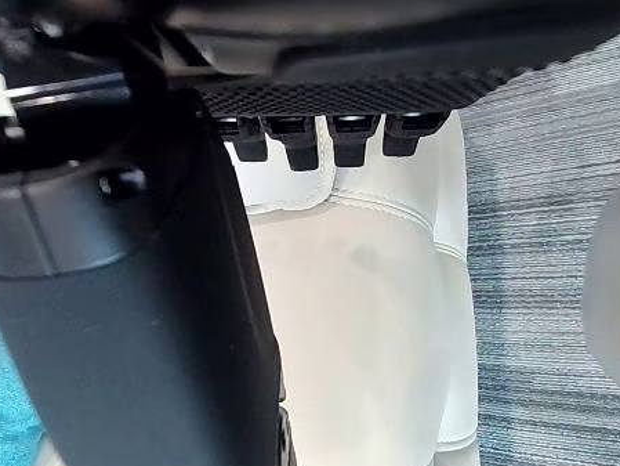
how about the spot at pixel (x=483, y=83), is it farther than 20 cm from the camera No.
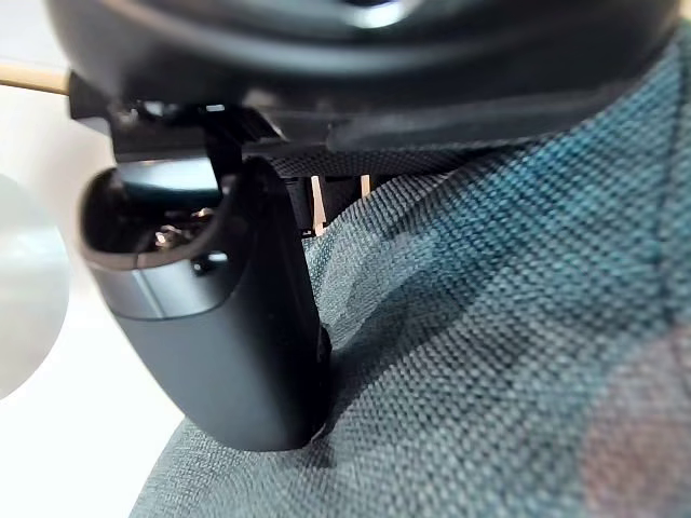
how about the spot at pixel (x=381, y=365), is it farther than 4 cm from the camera Yes.
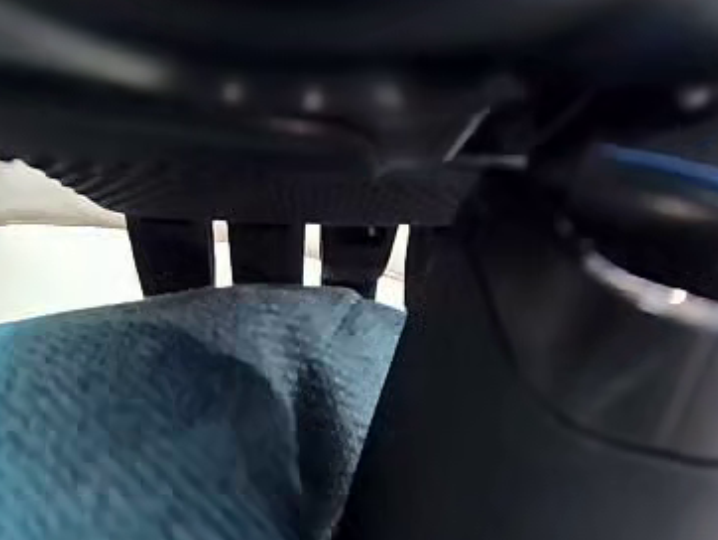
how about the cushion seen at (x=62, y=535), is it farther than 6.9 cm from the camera No.
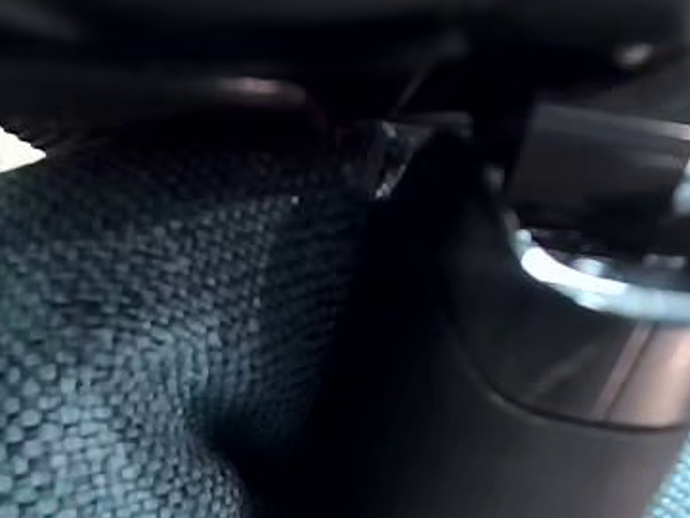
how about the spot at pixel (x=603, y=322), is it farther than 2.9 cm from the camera Yes.
